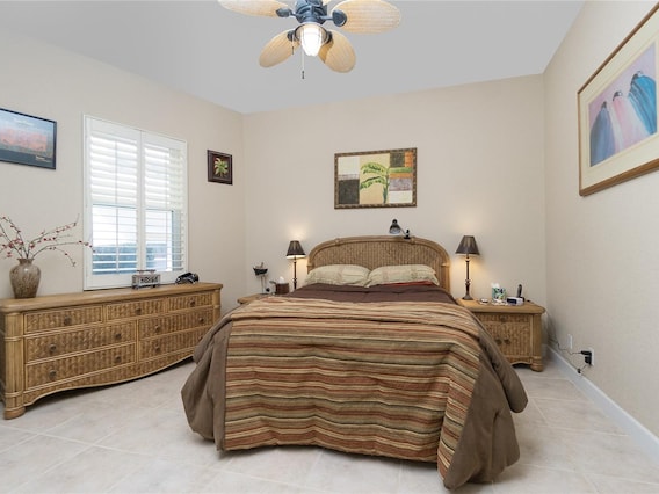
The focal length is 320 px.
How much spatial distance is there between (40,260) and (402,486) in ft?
10.4

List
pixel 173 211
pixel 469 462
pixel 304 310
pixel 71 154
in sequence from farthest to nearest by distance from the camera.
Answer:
1. pixel 173 211
2. pixel 71 154
3. pixel 304 310
4. pixel 469 462

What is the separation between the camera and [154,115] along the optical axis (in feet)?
11.5

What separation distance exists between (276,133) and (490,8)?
2.79m

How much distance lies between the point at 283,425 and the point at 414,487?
732mm

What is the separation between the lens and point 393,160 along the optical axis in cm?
381

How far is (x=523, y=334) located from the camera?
2886mm

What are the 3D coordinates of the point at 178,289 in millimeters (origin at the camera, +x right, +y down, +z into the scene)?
(-1435, 403, 3136)

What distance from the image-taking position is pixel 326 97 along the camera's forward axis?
13.0ft

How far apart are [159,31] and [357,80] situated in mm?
1852

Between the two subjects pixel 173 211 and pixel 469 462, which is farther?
pixel 173 211

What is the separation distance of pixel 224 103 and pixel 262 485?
13.3 ft

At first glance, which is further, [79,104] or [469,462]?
[79,104]

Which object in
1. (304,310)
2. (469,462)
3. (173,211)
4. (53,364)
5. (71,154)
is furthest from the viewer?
(173,211)

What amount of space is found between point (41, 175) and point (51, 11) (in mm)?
1229

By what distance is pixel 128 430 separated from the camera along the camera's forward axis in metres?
2.06

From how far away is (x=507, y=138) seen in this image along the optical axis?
3416 millimetres

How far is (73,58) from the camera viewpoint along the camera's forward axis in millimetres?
2923

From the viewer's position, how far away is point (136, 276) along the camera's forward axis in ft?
10.3

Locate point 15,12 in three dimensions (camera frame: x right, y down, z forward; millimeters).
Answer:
(-2265, -1703, 2434)

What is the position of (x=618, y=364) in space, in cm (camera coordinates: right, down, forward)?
(182, 74, 193)

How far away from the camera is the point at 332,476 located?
1580 millimetres

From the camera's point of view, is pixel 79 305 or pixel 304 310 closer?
pixel 304 310
